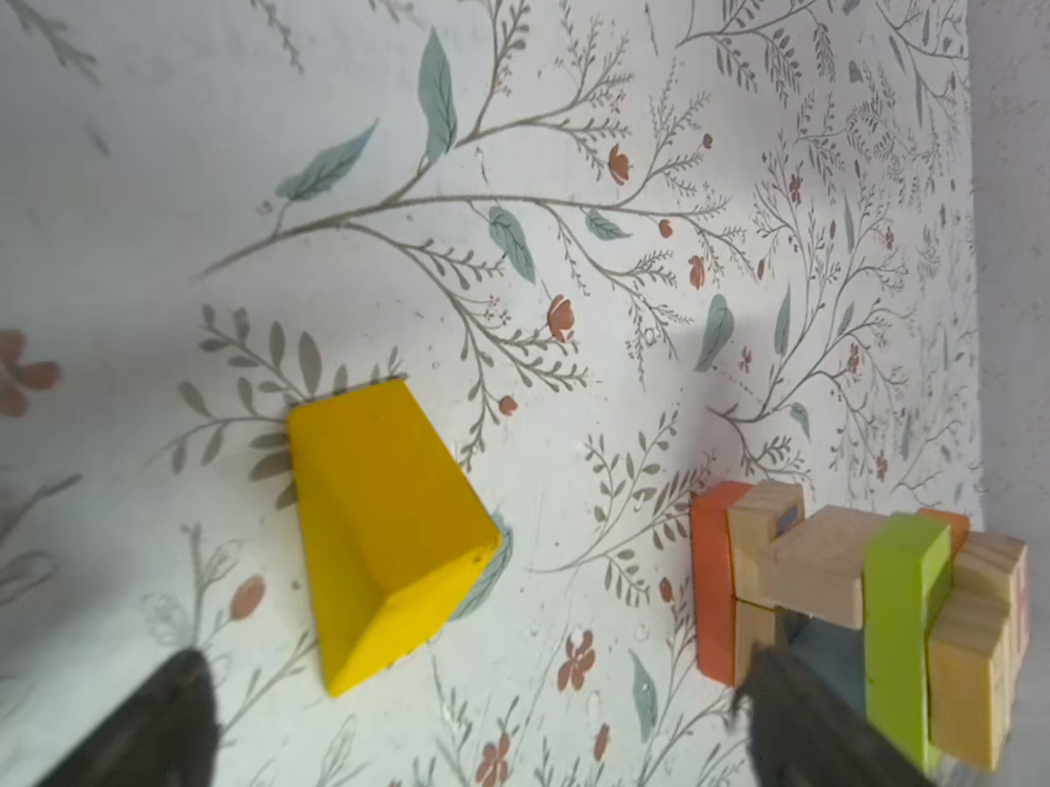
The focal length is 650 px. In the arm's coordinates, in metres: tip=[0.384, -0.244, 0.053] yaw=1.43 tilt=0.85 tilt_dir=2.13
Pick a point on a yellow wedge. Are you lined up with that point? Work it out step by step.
Yellow wedge: pixel (391, 527)
Where the gripper would land if lowered straight down: (367, 620)
Offset right in the picture ~ 0.004 m
Offset up in the picture ~ 0.016 m
Picture right, in the arm's axes = (cos(yaw), sin(yaw)) = (cos(1.43), sin(1.43)) = (0.140, 0.990)
Picture up, in the arm's axes = (-sin(yaw), cos(yaw)) = (-0.990, 0.140)
Move = offset right * picture right + offset up * picture up = 0.004 * (0.140, 0.990) + 0.016 * (-0.990, 0.140) = (-0.015, 0.006) m
Target = tip + move = (0.384, -0.244) + (-0.015, 0.006) = (0.369, -0.238) m
Distance to move = sqrt((-0.015)**2 + 0.006**2) = 0.016 m
Lined up (within 0.02 m)? 0.016 < 0.02, so yes
